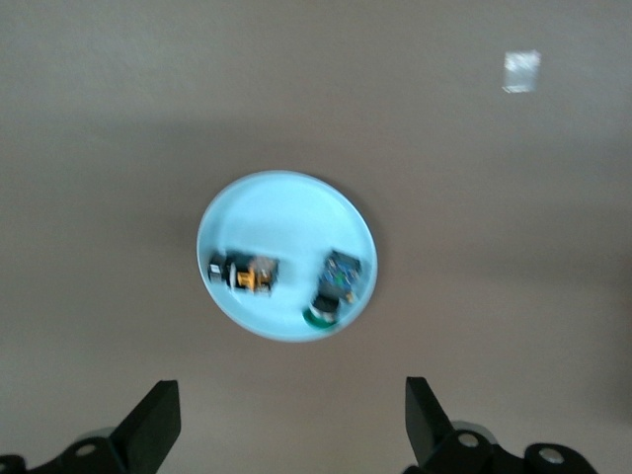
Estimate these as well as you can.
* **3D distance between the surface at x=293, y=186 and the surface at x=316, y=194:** 0.9 in
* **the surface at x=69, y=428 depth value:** 21.3 in
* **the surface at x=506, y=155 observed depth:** 13.6 in
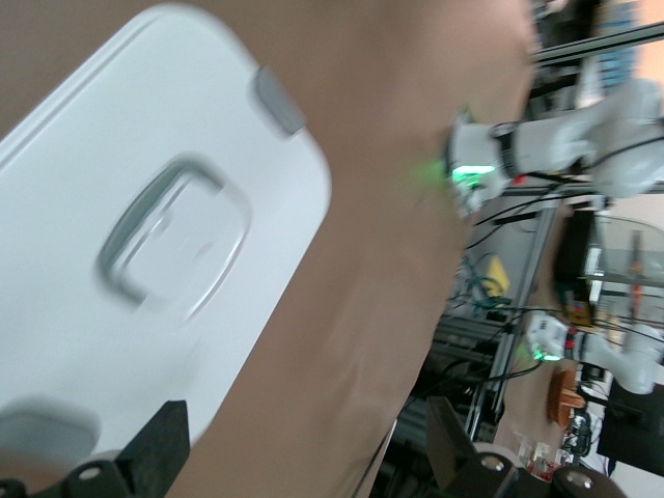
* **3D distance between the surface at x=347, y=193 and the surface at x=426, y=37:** 16.1 in
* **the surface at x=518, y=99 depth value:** 48.6 in
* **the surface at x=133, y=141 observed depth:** 11.2 in
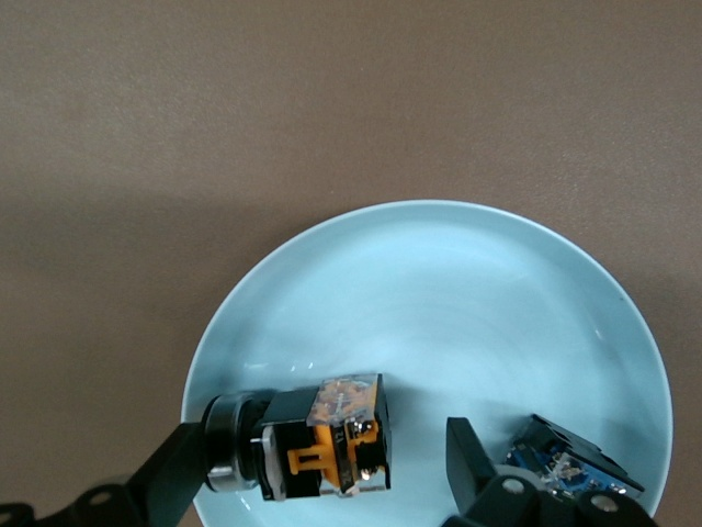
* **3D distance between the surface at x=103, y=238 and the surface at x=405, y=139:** 5.0 in
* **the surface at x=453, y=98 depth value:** 6.4 in
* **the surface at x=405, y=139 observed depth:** 6.5 in
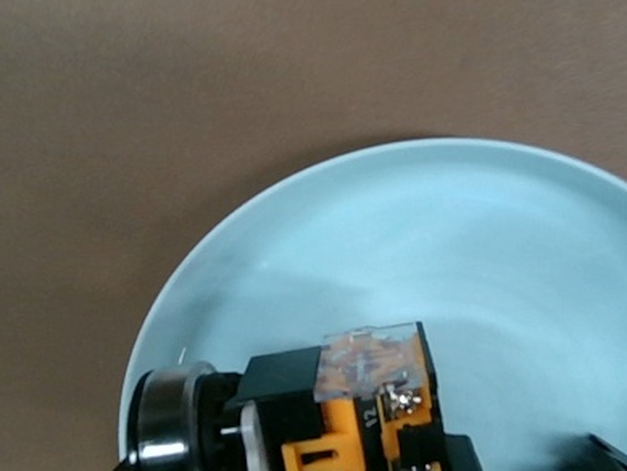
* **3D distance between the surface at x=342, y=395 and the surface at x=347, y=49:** 3.7 in
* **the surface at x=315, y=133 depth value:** 7.0 in
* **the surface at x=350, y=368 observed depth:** 5.8 in
